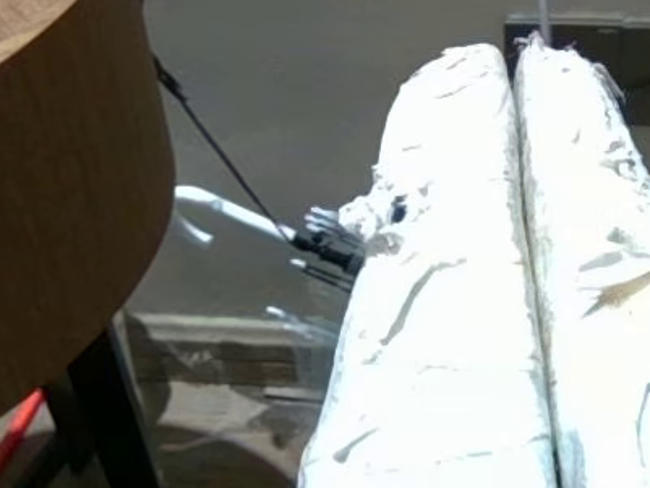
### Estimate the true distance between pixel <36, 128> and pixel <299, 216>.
50 centimetres

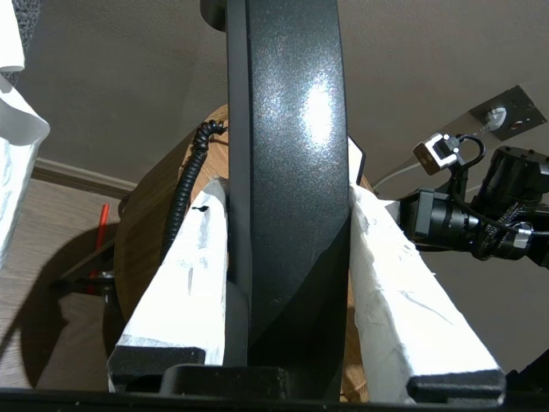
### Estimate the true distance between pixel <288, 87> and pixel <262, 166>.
2 centimetres

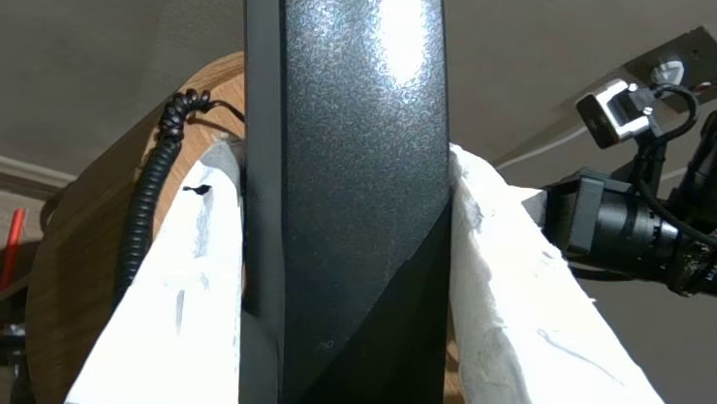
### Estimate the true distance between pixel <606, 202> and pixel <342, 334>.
39 centimetres

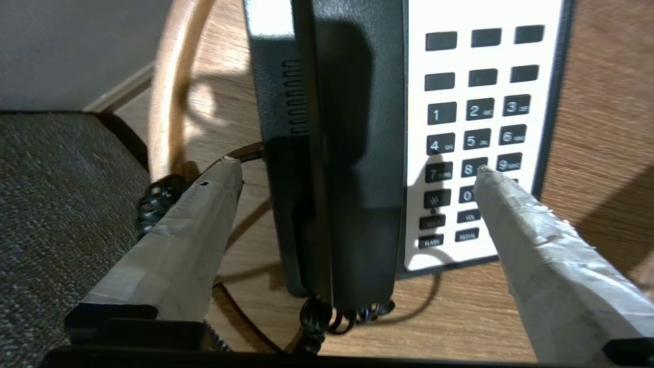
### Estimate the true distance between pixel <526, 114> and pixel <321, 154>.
12 centimetres

